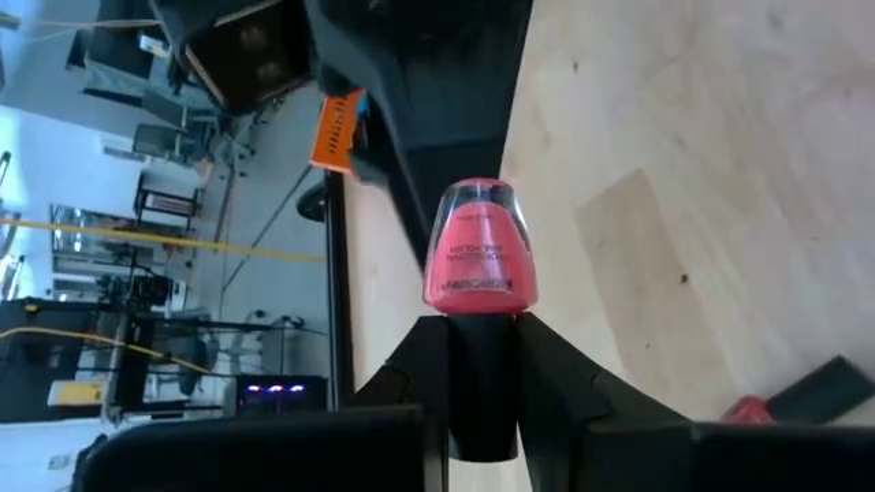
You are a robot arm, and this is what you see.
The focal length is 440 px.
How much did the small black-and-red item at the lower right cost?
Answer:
Can't tell from the photo.
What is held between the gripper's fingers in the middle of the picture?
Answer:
It is a bottle of pink nail polish.
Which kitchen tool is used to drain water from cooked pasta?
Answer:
A colander
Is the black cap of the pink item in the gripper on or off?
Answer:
On
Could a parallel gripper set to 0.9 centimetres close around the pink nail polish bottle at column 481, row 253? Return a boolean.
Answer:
False
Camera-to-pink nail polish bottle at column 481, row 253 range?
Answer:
9 centimetres
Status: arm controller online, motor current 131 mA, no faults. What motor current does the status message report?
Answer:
The reported motor current is 131 mA.
